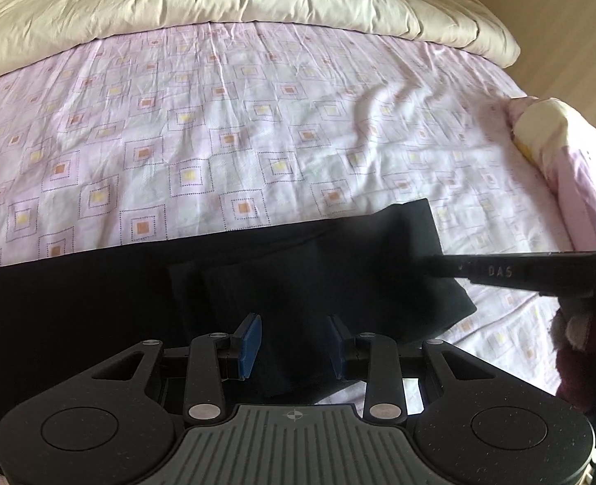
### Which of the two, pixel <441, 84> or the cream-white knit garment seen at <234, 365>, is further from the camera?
No cream-white knit garment visible.

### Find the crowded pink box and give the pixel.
Not visible.

### What's the z-distance of pixel <403, 219> from the camera?
About 27.8 centimeters.

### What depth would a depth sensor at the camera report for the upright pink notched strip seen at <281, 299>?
No upright pink notched strip in this image.

